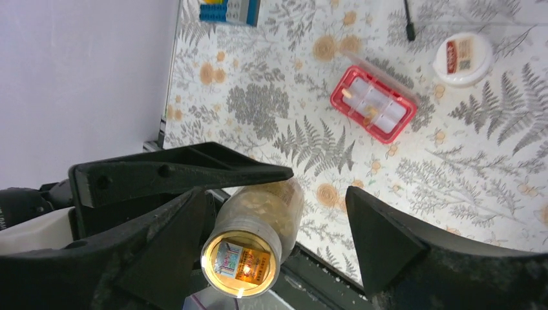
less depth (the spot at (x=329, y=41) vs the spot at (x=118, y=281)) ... spot at (x=118, y=281)
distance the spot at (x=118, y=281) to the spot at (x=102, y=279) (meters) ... 0.007
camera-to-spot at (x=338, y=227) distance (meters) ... 0.470
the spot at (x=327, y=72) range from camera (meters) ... 0.444
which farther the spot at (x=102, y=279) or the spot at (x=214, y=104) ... spot at (x=214, y=104)
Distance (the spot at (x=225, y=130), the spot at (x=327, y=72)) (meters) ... 0.255
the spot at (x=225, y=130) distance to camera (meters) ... 0.595
